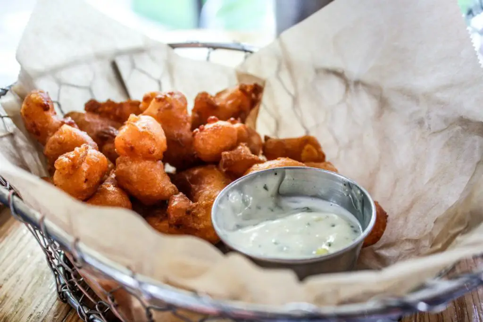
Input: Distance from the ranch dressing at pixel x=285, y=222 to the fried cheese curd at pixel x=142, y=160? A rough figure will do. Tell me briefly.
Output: Straight line: 0.07 m.
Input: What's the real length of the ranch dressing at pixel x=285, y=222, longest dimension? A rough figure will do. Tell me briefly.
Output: close to 0.05 m
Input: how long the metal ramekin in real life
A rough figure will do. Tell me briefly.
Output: About 0.07 m, I think.
